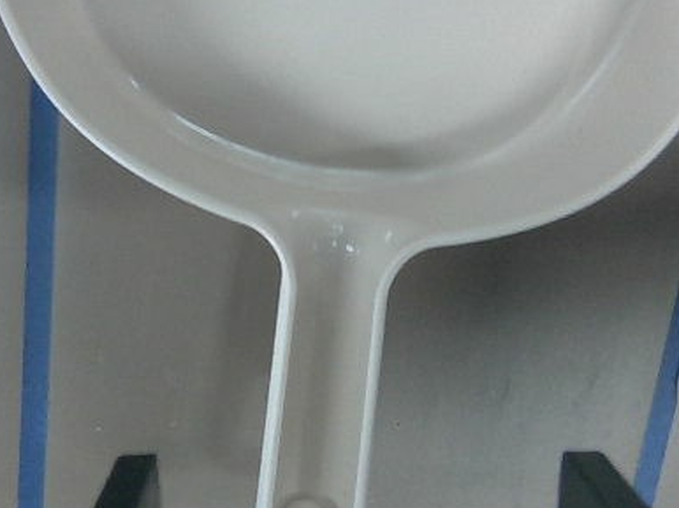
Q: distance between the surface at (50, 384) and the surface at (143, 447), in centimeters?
4.2 cm.

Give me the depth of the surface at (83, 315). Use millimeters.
295 mm.

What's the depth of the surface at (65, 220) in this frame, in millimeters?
288 mm.

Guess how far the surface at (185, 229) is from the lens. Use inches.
11.5 in.

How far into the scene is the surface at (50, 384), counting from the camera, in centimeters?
29.9 cm.

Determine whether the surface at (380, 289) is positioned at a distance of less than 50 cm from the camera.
Yes.

